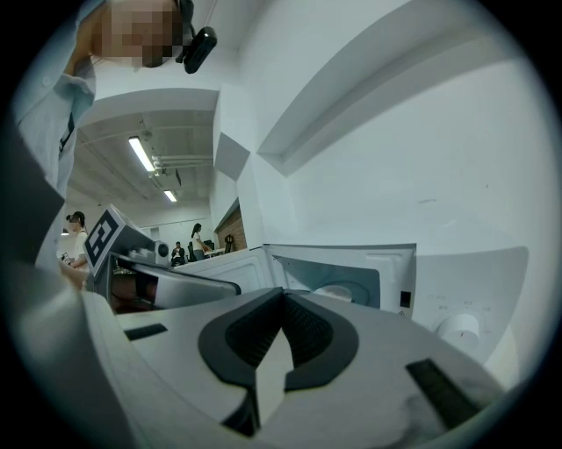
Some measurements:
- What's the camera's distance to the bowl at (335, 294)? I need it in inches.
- It's roughly 11.5 in from the lens.
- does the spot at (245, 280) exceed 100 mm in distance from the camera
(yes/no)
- Yes.
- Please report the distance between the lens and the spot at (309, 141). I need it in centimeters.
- The camera is 52.2 cm from the spot at (309, 141).
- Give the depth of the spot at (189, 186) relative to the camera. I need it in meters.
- Close to 3.561 m.
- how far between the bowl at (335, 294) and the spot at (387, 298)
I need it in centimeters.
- About 19.6 cm, straight-line.
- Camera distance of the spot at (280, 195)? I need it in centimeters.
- About 67.1 cm.
